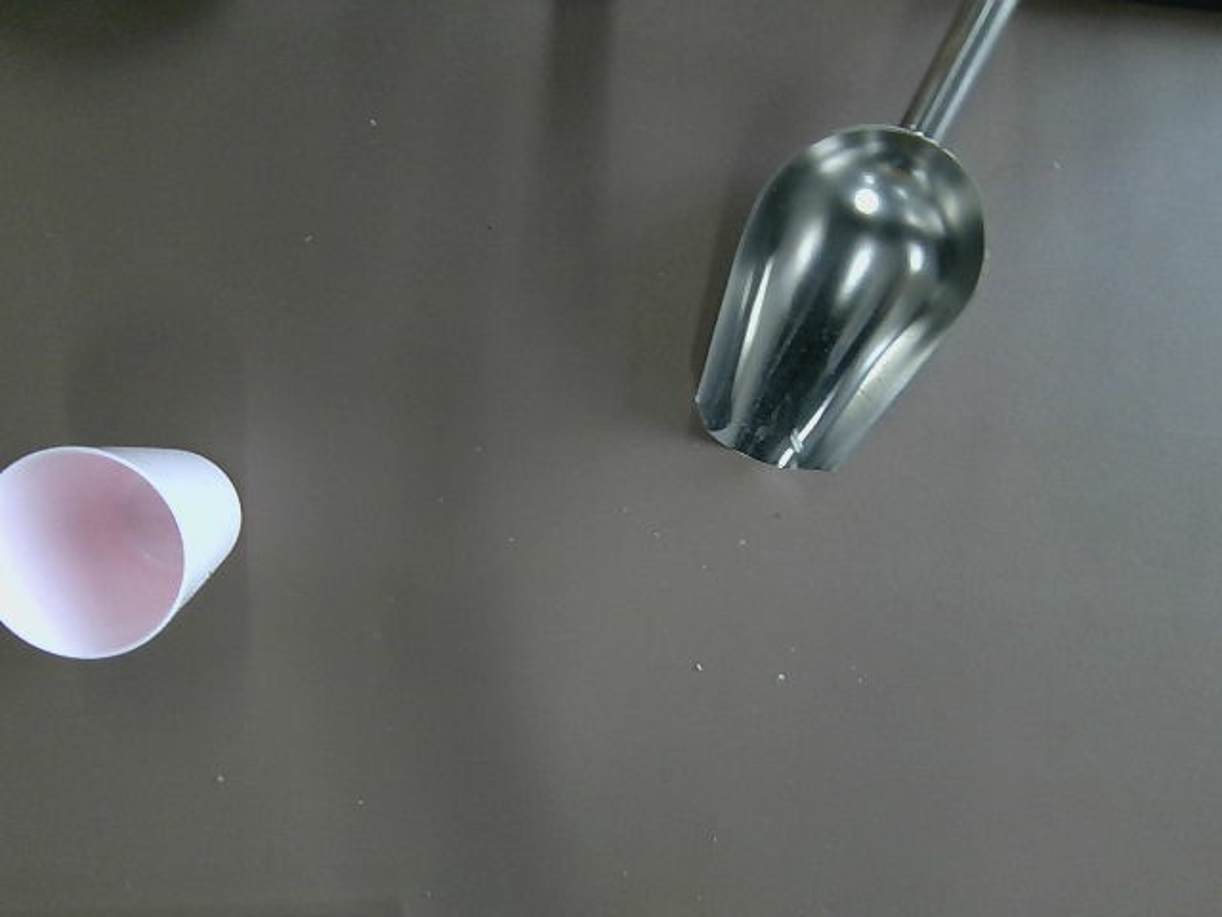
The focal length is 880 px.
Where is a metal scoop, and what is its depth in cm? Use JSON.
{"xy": [860, 258], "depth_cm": 36.6}
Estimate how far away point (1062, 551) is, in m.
0.418
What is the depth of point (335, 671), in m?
0.408
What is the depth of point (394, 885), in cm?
42.3
